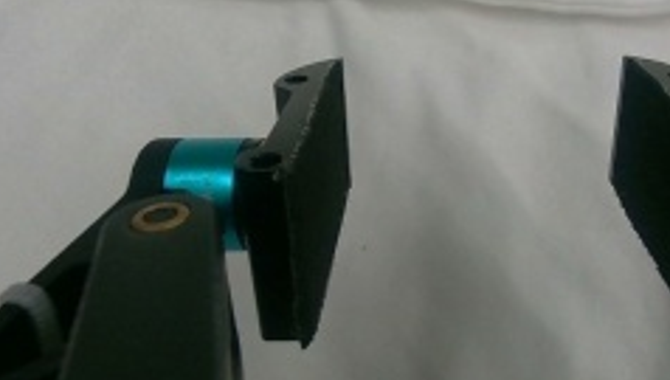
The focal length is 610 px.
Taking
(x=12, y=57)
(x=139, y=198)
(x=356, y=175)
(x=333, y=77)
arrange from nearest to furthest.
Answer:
(x=139, y=198) → (x=333, y=77) → (x=356, y=175) → (x=12, y=57)

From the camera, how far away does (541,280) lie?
0.393 feet

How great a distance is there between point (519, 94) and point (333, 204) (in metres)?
0.063

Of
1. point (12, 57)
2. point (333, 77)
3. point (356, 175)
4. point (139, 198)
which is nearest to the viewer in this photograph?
point (139, 198)

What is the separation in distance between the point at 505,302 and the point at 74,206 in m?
0.090

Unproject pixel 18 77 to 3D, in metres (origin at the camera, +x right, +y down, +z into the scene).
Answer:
(-0.072, -0.027, 0.152)

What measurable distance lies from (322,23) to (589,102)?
6.9 cm

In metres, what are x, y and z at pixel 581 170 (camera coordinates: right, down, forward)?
(0.055, -0.004, 0.130)

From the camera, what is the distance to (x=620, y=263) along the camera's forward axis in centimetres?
12.0

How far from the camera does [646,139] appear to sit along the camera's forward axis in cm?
9.1

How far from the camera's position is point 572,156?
0.131 meters

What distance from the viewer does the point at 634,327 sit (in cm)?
11.4

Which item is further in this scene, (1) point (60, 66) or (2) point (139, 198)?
(1) point (60, 66)

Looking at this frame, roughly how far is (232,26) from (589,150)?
0.092 metres

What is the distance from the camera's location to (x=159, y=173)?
8.8 centimetres

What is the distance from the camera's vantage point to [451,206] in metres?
0.129

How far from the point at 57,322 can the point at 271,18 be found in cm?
9.9

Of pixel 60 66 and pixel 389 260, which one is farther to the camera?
pixel 60 66

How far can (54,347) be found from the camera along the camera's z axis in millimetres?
76

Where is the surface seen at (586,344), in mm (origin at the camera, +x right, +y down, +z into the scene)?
(48, 30, 114)

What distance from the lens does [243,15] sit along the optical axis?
0.157m

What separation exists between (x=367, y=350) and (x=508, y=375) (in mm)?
26

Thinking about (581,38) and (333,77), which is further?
(581,38)
